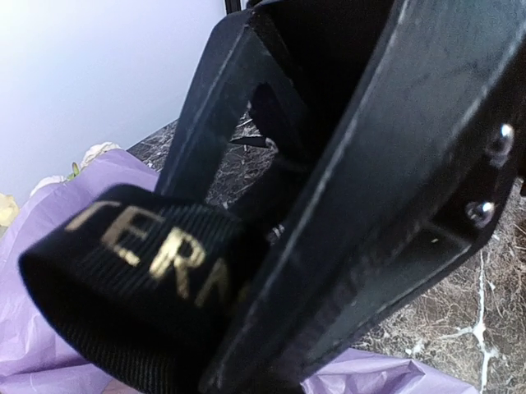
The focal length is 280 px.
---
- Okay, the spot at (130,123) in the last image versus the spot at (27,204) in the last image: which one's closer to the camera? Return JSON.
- {"result": "spot at (27,204) in the last image"}
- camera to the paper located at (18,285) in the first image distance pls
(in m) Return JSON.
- {"result_m": 0.107}
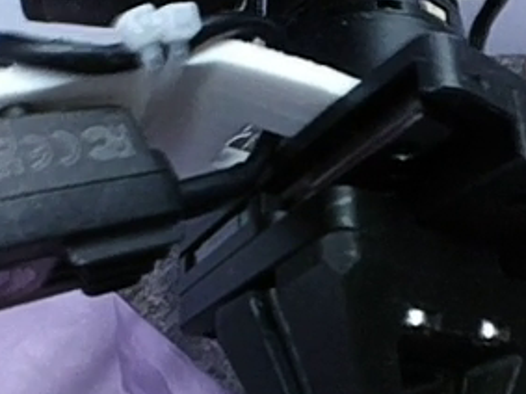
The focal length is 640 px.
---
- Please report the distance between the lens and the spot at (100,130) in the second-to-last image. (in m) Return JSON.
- {"result_m": 0.473}
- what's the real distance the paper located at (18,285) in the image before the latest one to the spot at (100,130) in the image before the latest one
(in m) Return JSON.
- {"result_m": 0.440}
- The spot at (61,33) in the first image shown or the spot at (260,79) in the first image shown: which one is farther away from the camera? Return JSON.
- {"result": "spot at (61,33) in the first image shown"}
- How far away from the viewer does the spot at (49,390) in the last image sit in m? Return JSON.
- {"result_m": 0.220}
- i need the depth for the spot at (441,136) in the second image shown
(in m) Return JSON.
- {"result_m": 0.109}
